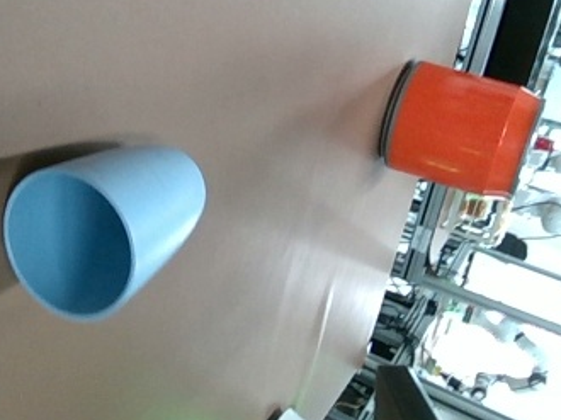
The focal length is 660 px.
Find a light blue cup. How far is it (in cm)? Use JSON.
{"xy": [94, 221], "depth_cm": 37.5}
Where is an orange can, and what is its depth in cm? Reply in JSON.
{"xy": [458, 131], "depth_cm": 95.3}
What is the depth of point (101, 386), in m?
0.48
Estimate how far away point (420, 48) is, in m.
1.10
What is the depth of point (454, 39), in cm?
133.6
